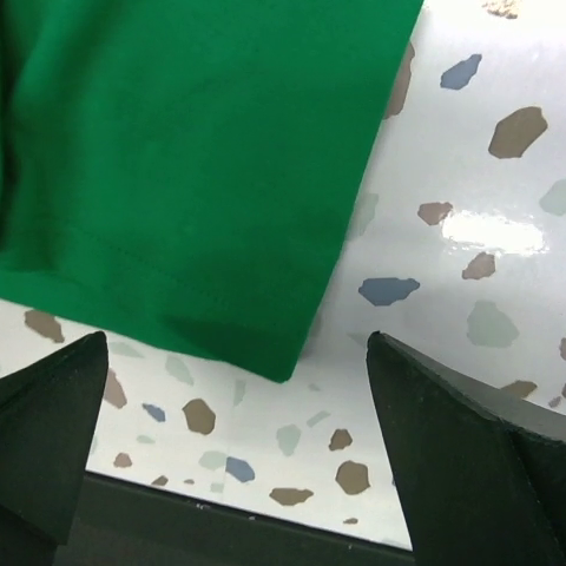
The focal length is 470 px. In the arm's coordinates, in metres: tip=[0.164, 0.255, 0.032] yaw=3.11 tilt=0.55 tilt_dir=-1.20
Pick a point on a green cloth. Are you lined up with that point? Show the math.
Green cloth: pixel (138, 170)
Spot straight below the gripper: (251, 315)
Error right in the picture: about -0.041 m
Error up in the picture: about 0.052 m
Picture right, in the arm's axes = (cos(yaw), sin(yaw)) = (cos(3.11), sin(3.11)) = (-1.000, 0.032)
Picture up, in the arm's axes = (-sin(yaw), cos(yaw)) = (-0.032, -1.000)
Move = error right * picture right + error up * picture up = -0.041 * (-1.000, 0.032) + 0.052 * (-0.032, -1.000) = (0.039, -0.053) m
New position = tip + move = (0.164, 0.255) + (0.039, -0.053) = (0.203, 0.202) m
Length of the move = sqrt(0.039^2 + (-0.053)^2) = 0.066 m
Lined up (within 0.02 m)? 0.066 >= 0.02, so no
